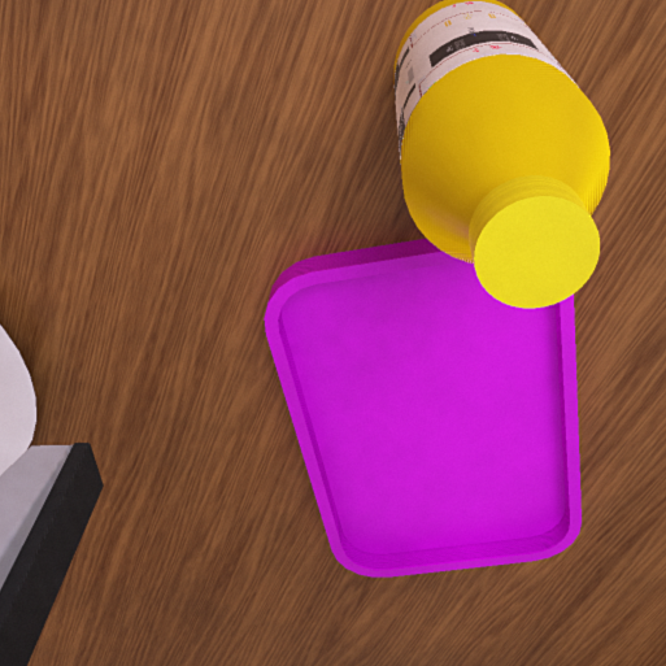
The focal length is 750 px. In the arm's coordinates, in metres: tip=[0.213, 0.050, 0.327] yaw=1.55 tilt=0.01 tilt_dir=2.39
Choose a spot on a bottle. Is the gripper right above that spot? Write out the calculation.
Bottle: pixel (499, 151)
Going straight down, the gripper lands at: (380, 19)
Offset right in the image ≈ 0.030 m
Offset up in the image ≈ -0.006 m
Image right, in the arm's axes = (cos(yaw), sin(yaw)) = (cos(1.55), sin(1.55)) = (0.021, 1.000)
Image up, in the arm's axes = (-sin(yaw), cos(yaw)) = (-1.000, 0.021)
Move = offset right * image right + offset up * image up = 0.030 * (0.021, 1.000) + (-0.006) * (-1.000, 0.021) = (0.007, 0.030) m
New position = tip + move = (0.213, 0.050) + (0.007, 0.030) = (0.220, 0.080) m
Distance to move = sqrt(0.007^2 + 0.030^2) = 0.031 m
Lined up (within 0.02 m)? 0.031 >= 0.02, so no
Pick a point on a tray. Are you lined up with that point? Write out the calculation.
Tray: pixel (429, 410)
Going straight down, the gripper lands at: (380, 19)
Offset right in the image ≈ 0.022 m
Offset up in the image ≈ -0.206 m
Image right, in the arm's axes = (cos(yaw), sin(yaw)) = (cos(1.55), sin(1.55)) = (0.021, 1.000)
Image up, in the arm's axes = (-sin(yaw), cos(yaw)) = (-1.000, 0.021)
Move = offset right * image right + offset up * image up = 0.022 * (0.021, 1.000) + (-0.206) * (-1.000, 0.021) = (0.206, 0.018) m
New position = tip + move = (0.213, 0.050) + (0.206, 0.018) = (0.419, 0.068) m
Distance to move = sqrt(0.206^2 + 0.018^2) = 0.207 m
Lined up (within 0.02 m)? 0.207 >= 0.02, so no
